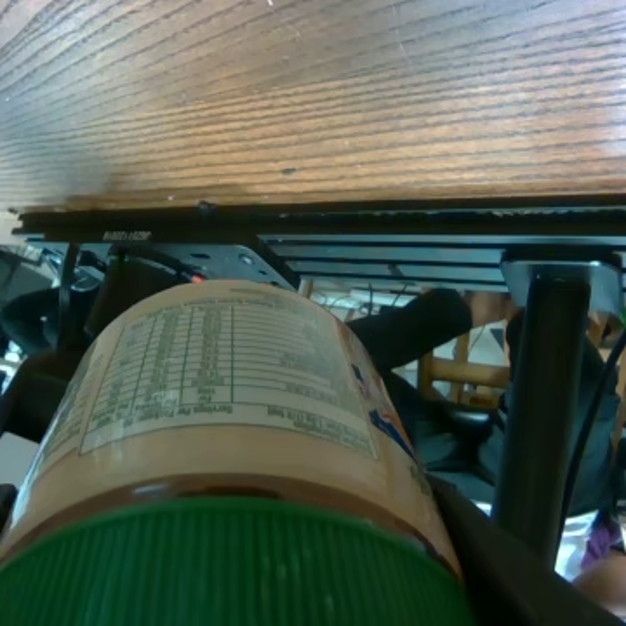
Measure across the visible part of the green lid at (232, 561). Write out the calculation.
Real size ≈ 4.7 cm
Opposite edges: (13, 561), (435, 561)
Apparent size = 435 - 13 = 422 px
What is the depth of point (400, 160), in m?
0.245
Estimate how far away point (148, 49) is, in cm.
22.9
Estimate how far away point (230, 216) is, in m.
0.342
